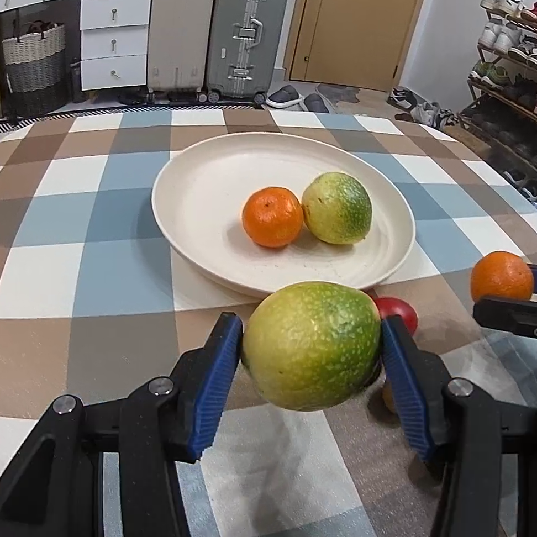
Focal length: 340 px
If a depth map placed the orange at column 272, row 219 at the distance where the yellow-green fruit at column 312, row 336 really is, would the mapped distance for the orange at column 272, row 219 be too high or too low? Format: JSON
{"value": "too low"}

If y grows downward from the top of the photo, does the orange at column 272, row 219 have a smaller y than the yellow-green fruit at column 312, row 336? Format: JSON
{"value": "yes"}

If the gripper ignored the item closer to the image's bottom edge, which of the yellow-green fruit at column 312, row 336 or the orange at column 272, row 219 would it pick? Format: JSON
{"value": "the orange"}

